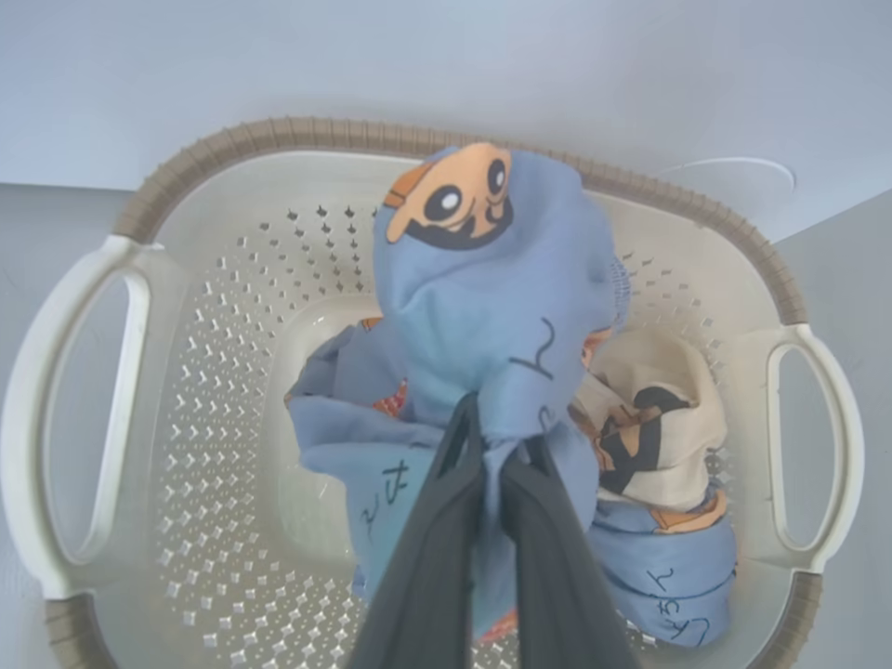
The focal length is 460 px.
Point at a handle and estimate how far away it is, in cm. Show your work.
Position in the image: (54, 565)
Opposite edges: (38, 580), (94, 251)
Apparent size = sqrt((94 - 38)^2 + (580 - 251)^2) = 334 px
True size ≈ 9.5 cm
Depth = focal length * true size / apparent size = 460 * 9.5 / 334 = 13.1 cm
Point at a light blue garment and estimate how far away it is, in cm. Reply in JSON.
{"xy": [669, 570], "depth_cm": 18.3}
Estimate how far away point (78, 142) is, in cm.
18.1
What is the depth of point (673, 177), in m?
0.24
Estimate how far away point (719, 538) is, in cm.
18.3
